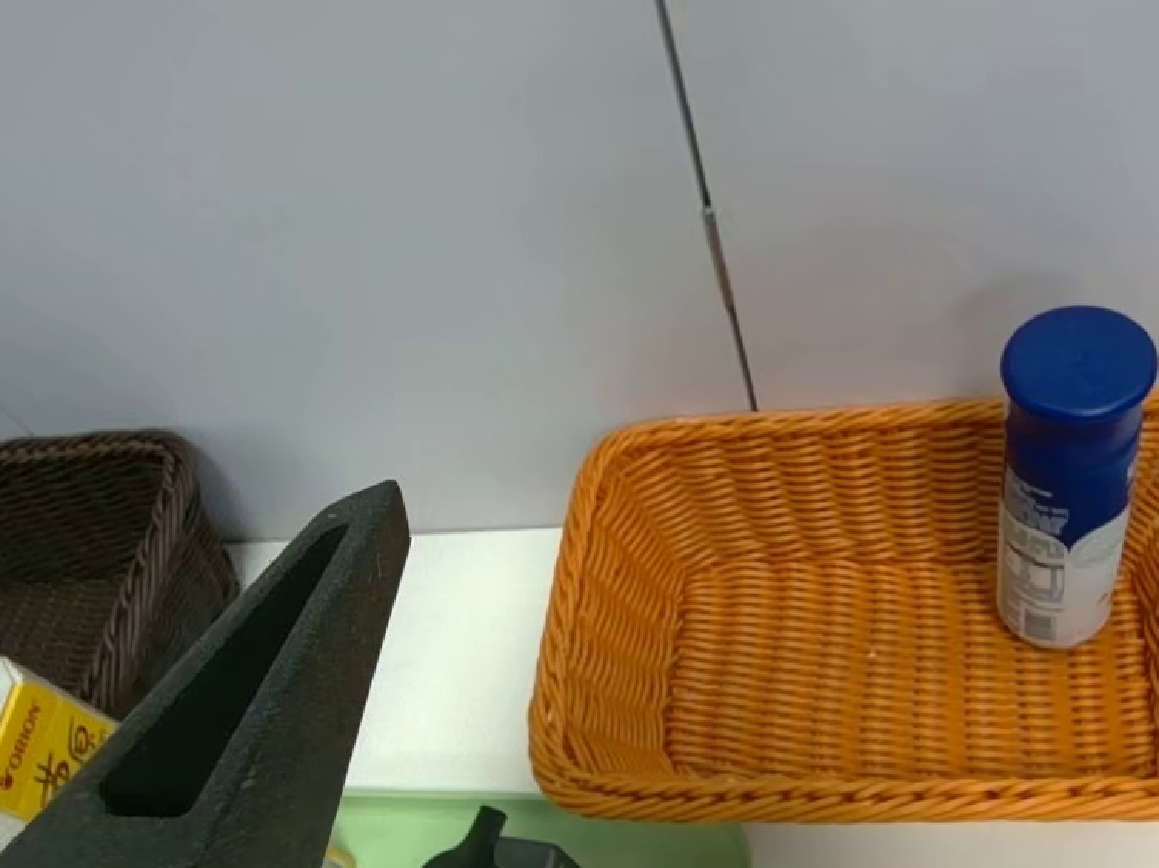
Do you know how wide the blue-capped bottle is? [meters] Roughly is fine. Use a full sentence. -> The width of the blue-capped bottle is 0.04 metres.
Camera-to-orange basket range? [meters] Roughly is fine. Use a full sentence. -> Looking through the camera, the orange basket is about 0.49 metres away.
